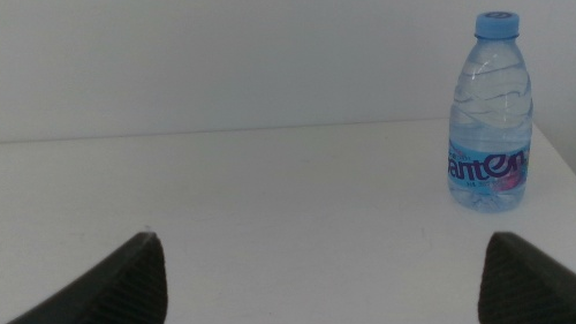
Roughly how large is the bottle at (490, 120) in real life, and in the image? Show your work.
Real span ≈ 16.7 cm
Endpoints: (485, 211), (497, 11)
Apparent span = √((497 − 485)² + (211 − 11)²) = 200 px
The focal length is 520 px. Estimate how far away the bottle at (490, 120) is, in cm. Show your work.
Depth = focal length × real span ÷ apparent span = 520 × 16.7 ÷ 200 = 43.4 cm
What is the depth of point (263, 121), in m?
0.642
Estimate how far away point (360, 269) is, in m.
0.396
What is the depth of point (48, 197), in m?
0.539
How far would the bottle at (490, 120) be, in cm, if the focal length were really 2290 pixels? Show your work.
Depth = focal length × real span ÷ apparent span = 2290 × 16.7 ÷ 200 = 191.2 cm
